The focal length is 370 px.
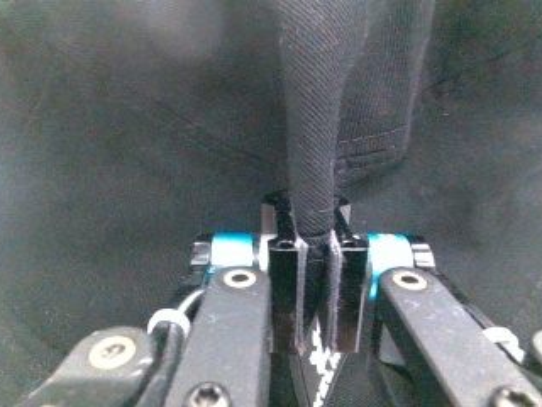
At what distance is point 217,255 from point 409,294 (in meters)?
0.042

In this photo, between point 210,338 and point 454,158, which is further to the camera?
point 454,158

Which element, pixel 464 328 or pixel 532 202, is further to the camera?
pixel 532 202

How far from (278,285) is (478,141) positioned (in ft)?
0.512

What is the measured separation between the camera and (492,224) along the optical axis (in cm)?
18.9

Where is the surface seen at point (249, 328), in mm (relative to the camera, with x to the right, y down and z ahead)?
(-3, 20, 60)

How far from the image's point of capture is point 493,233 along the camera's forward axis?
0.188 m

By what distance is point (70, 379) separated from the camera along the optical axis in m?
0.051

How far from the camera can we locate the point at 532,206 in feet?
0.639

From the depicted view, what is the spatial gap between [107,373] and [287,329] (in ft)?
0.149

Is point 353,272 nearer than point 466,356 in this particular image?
No

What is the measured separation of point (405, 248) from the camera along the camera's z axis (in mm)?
87

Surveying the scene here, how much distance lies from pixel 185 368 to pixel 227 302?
0.054ft

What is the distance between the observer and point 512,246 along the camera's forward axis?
0.617 ft

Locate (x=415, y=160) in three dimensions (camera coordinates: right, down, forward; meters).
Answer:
(0.073, -0.022, 0.187)

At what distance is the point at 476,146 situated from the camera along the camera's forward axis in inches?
7.45

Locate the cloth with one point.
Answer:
(314,109)

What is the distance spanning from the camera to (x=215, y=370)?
0.051m
